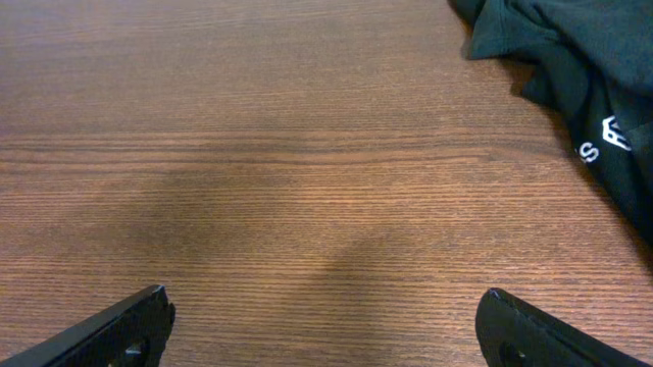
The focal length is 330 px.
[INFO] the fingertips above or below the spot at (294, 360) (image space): above
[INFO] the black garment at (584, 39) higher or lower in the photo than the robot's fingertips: higher
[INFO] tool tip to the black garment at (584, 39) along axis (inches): 6
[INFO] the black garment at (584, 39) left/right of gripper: right
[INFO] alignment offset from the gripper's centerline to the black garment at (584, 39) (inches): right: 6, up: 3
